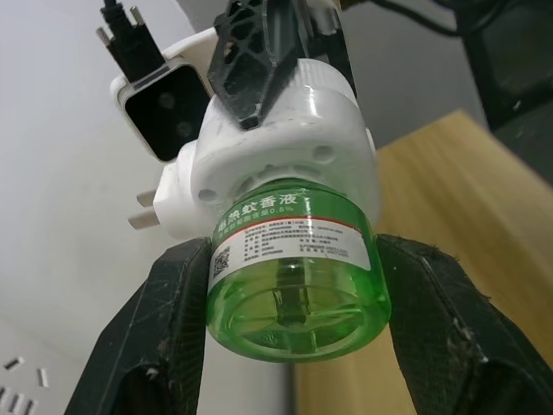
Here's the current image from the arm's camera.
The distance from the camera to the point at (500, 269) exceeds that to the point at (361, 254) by 0.242 metres.
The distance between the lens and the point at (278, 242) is 0.076 metres.
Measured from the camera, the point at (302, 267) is 0.074 metres away.
